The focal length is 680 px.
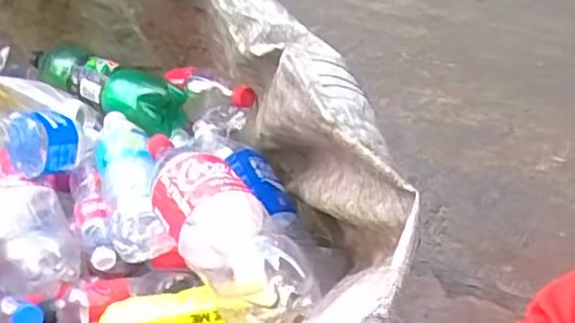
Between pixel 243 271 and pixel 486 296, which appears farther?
pixel 486 296

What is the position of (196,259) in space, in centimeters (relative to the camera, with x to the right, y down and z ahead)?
(-9.8, 10.6, 73.8)

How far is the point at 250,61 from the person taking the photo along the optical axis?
0.83m

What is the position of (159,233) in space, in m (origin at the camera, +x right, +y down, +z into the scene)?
(-0.150, 0.084, 0.802)

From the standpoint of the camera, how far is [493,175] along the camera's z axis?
170.9 centimetres

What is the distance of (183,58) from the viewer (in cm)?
109.4

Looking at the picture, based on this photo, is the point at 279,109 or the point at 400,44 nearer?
the point at 279,109

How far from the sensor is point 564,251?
145.2cm

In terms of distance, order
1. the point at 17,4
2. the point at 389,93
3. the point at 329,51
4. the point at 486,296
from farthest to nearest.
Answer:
1. the point at 389,93
2. the point at 486,296
3. the point at 17,4
4. the point at 329,51

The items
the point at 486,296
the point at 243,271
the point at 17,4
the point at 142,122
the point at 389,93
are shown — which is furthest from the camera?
the point at 389,93

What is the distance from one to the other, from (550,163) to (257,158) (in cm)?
109.5

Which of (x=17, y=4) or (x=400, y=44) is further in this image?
(x=400, y=44)

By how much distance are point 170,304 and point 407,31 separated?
174.5 centimetres

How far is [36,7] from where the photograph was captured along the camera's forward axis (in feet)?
3.52

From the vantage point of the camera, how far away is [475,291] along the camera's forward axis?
1402mm

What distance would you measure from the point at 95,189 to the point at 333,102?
1.193 ft

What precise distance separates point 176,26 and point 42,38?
0.811 feet

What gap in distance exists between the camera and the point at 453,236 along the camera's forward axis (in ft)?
5.03

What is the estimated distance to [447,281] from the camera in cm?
142.2

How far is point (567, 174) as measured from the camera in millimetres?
1639

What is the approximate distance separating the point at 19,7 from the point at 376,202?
712 millimetres

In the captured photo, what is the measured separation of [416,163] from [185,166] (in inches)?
43.34

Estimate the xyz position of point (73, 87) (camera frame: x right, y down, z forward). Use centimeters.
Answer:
(-31.1, -10.7, 100.0)
